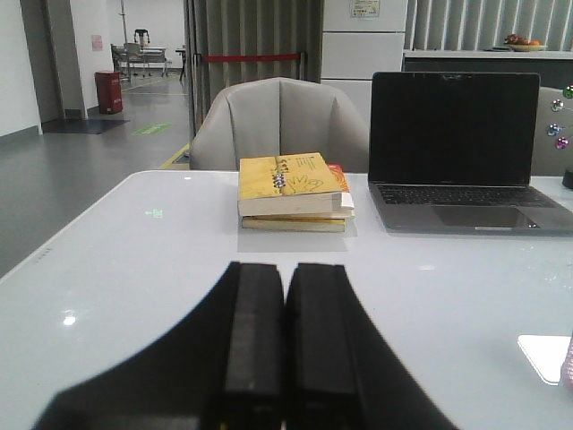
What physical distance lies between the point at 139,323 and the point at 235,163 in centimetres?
73.1

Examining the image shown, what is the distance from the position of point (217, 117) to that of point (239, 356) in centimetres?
106.4

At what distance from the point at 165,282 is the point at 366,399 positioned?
47.0cm

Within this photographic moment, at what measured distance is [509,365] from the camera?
1.259 ft

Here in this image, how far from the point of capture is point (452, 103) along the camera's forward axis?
2.593ft

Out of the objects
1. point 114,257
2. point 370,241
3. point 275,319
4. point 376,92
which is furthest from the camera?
point 376,92

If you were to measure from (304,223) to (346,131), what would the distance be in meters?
0.54

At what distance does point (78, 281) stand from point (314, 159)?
1.314 feet

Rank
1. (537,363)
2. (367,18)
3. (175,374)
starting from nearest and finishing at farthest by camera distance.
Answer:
(175,374) < (537,363) < (367,18)

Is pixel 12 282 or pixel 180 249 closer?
pixel 12 282

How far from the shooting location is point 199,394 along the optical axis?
64 millimetres

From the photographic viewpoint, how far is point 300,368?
0.243 ft

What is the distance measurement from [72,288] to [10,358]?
0.381 feet

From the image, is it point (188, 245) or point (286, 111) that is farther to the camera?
point (286, 111)

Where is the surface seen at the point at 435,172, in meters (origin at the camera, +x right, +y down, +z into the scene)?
(0.274, -0.042, 0.813)

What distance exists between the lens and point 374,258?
0.56 m

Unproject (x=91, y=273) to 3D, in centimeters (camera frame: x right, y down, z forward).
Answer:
(-23.2, 9.3, 52.4)

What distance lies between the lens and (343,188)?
70.3 centimetres

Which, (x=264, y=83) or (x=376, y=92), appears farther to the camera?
(x=264, y=83)

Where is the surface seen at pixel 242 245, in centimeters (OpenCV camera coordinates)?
(-6.1, 6.8, 59.2)

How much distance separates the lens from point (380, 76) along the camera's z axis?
0.78 m

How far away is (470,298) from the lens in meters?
0.48

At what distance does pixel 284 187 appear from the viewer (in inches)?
24.48
